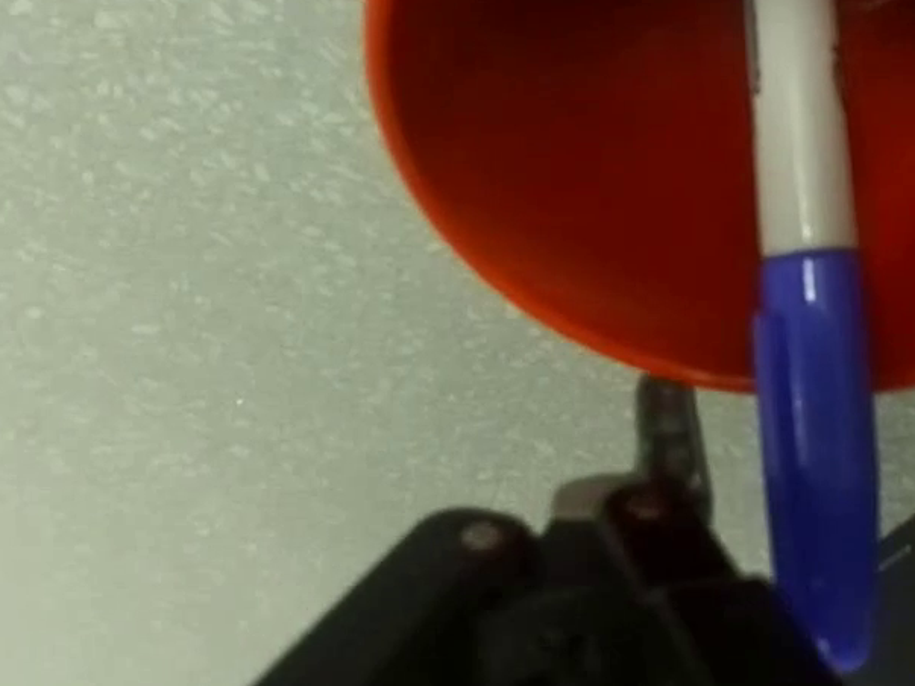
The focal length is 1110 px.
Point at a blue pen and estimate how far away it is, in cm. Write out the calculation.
Position in the image: (812, 342)
Opposite edges: (760, 217), (853, 209)
Size in pixels = √((853 − 760)² + (217 − 209)²) = 93 px
Physical size ≈ 1.1 cm
Distance from the camera = focal length × physical size ÷ size in pixels = 1110 × 1.1 ÷ 93 = 13.1 cm
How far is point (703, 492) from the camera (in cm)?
13.4
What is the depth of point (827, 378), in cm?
12.9
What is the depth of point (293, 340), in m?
0.31
